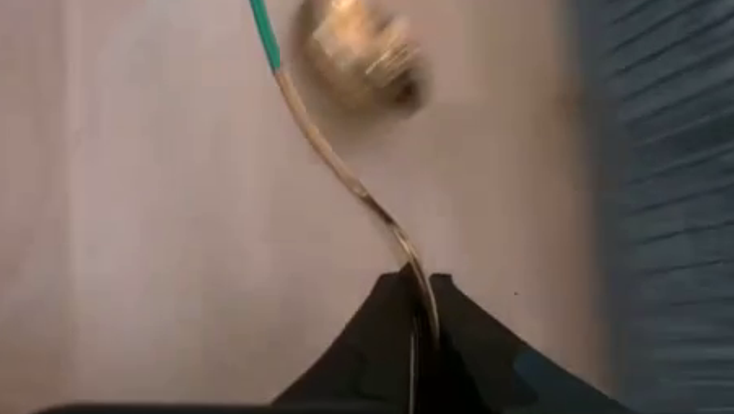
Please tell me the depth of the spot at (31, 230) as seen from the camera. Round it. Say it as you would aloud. eleven centimetres
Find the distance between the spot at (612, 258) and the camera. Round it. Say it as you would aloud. nineteen centimetres
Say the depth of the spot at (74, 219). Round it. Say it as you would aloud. twelve centimetres
